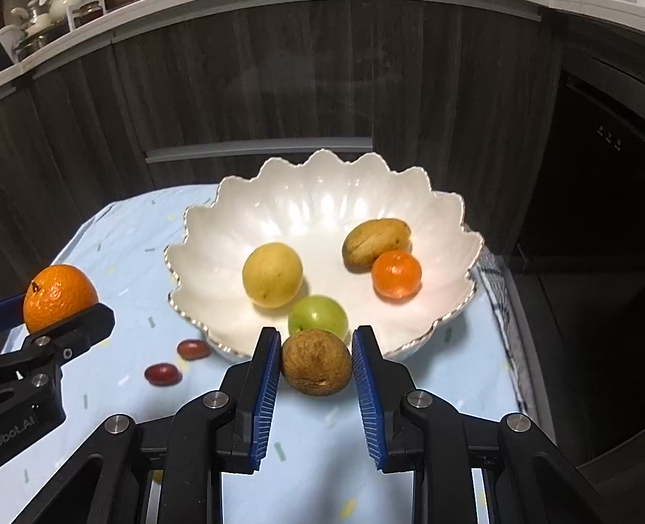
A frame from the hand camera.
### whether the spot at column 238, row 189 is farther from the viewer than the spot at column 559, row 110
Nope.

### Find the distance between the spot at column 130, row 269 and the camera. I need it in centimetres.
36.5 centimetres.

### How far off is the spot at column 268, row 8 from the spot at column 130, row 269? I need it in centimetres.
53.6 centimetres.

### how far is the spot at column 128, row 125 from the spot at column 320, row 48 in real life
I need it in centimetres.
51.7 centimetres.

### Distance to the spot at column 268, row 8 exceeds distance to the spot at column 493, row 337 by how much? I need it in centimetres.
24.2 centimetres.

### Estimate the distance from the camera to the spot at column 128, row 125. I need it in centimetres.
70.0 centimetres.

